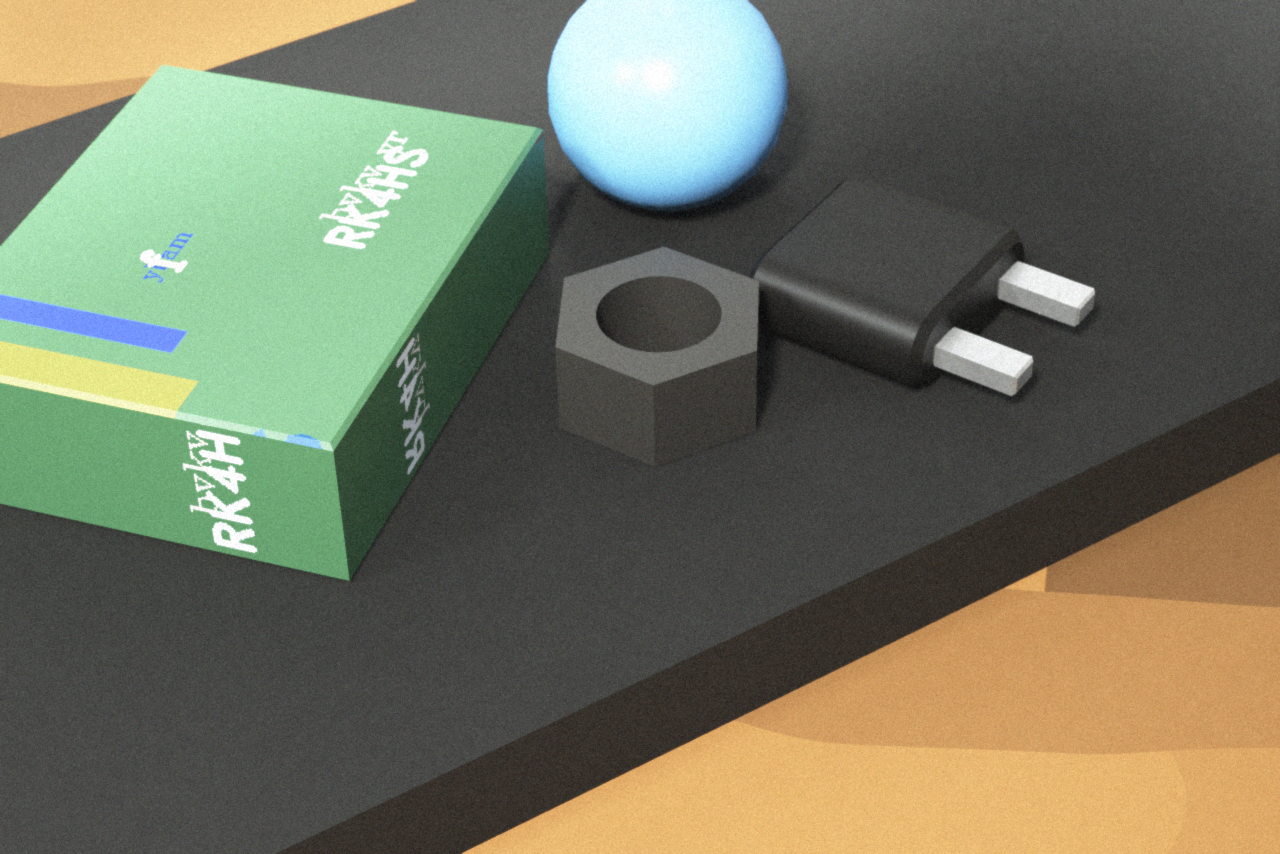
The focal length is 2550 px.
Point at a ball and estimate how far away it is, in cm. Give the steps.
Pixel: (667, 98)
Edges: (549, 106), (786, 106)
Apparent size = 786 - 549 = 237 px
Physical size ≈ 4.2 cm
Distance = focal length × physical size / apparent size = 2550 × 4.2 / 237 = 45.2 cm
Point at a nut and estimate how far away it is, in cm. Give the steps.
Pixel: (658, 387)
Edges: (556, 354), (757, 358)
Apparent size = √((757 - 556)² + (358 - 354)²) = 201 px
Physical size ≈ 3.2 cm
Distance = focal length × physical size / apparent size = 2550 × 3.2 / 201 = 40.6 cm
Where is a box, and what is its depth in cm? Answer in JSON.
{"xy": [258, 312], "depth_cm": 39.7}
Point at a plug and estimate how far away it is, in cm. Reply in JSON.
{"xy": [906, 287], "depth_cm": 41.9}
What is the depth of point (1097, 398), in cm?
42.0
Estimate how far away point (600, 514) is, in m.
0.40
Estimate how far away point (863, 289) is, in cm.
41.9
